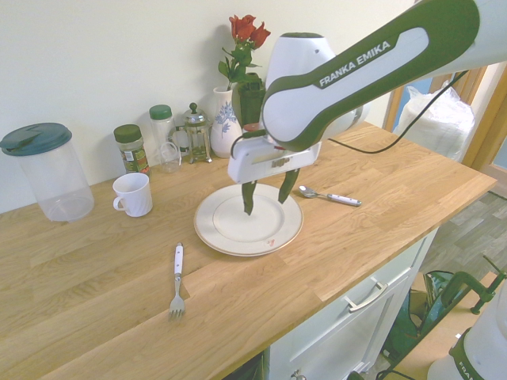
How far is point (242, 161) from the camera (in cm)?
54.4
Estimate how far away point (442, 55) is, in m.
0.28
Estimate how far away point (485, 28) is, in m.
0.27
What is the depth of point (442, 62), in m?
0.29
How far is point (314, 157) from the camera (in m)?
0.65
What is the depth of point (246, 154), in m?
0.54
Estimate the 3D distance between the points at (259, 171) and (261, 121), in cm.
9.1
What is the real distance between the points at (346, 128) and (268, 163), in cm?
17.3
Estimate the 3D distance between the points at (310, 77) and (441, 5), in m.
0.14
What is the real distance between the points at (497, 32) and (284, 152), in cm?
36.2
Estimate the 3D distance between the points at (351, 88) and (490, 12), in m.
0.13
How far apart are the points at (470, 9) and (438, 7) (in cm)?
2.5
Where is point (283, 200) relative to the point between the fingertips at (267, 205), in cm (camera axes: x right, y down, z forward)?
3.6, -1.0, 1.4
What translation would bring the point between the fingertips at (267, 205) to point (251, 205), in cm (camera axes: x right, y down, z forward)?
-3.5, -0.2, -4.7
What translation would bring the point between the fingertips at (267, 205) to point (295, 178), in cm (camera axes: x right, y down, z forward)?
5.8, -5.9, -2.1
